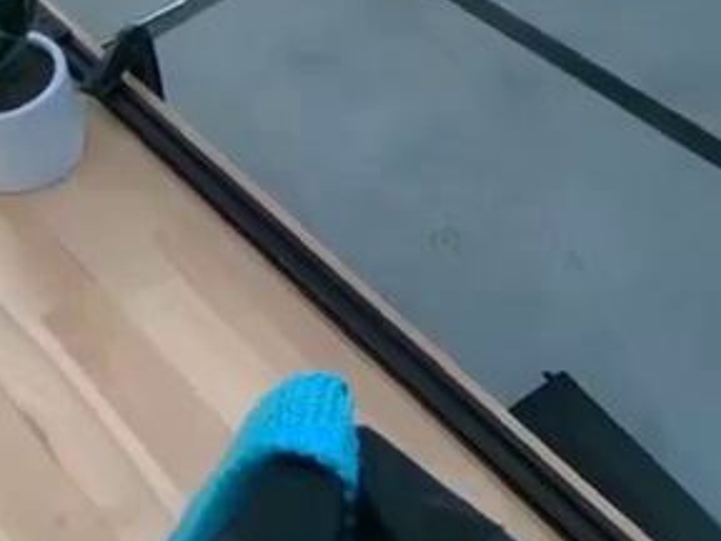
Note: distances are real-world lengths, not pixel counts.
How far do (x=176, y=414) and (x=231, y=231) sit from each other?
14.7 cm

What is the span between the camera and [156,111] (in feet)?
2.032

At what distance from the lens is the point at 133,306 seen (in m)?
0.538

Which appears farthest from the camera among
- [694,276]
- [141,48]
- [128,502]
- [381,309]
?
[694,276]

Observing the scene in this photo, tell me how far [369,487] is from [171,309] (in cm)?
46.6

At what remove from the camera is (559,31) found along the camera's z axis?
6.654ft

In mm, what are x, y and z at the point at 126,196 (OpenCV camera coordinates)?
(-174, -55, 593)

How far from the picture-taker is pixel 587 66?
1.956 meters

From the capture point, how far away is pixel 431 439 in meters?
0.496

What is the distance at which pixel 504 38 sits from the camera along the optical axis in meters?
2.001

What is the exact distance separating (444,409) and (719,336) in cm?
120.4

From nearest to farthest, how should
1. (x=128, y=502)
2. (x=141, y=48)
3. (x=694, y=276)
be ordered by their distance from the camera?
(x=128, y=502) < (x=141, y=48) < (x=694, y=276)

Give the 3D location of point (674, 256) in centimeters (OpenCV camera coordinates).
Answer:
(59.5, -2.2, 164.6)

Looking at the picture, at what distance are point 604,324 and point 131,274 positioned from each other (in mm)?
1161

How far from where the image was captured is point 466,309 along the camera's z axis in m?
1.540

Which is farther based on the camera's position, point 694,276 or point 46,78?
point 694,276

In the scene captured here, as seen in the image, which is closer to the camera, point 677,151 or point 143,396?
point 143,396

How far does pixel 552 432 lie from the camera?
867 mm

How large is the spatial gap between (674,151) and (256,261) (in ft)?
4.797

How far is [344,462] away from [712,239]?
1.723 m

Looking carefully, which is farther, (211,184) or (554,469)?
(211,184)

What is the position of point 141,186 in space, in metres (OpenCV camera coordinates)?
(-0.164, -0.062, 0.599)

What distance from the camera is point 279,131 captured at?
178.1cm
